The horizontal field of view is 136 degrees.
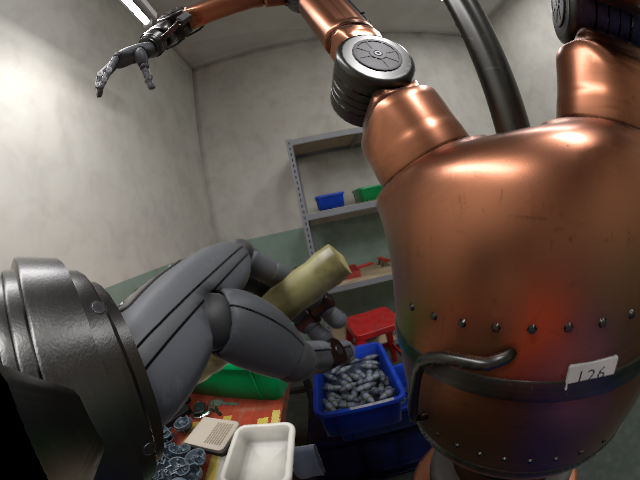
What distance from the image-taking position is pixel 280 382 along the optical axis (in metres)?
0.478

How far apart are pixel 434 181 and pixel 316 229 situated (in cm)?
197.1

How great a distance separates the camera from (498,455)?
0.510ft

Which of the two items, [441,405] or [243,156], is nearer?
[441,405]

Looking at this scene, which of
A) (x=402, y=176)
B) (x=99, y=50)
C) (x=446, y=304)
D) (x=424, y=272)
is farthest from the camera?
(x=99, y=50)

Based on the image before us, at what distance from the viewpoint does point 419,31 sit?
6.489 feet

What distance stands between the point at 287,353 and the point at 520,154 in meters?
0.179

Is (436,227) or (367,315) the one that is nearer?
(436,227)

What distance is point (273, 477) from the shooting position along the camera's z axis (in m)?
0.269

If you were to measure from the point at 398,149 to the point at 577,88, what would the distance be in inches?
8.38

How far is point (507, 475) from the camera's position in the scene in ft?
0.493

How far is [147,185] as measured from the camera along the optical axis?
1.229 meters

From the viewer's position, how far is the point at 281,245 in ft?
7.113

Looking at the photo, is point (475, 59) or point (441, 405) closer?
point (441, 405)

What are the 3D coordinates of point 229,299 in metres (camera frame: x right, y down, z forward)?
(-0.028, 0.018, 0.078)

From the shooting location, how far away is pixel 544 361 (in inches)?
4.95

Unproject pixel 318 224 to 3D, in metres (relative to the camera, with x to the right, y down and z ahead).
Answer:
(-0.012, -0.124, 2.158)

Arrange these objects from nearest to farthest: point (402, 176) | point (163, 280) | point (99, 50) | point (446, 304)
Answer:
1. point (163, 280)
2. point (446, 304)
3. point (402, 176)
4. point (99, 50)

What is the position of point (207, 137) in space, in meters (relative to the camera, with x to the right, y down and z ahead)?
(-0.968, -0.882, 2.065)

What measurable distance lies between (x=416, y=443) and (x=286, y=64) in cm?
271.9

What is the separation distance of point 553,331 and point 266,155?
2.192 m

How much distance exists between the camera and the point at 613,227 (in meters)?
0.094

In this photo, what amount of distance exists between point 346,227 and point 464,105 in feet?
5.408
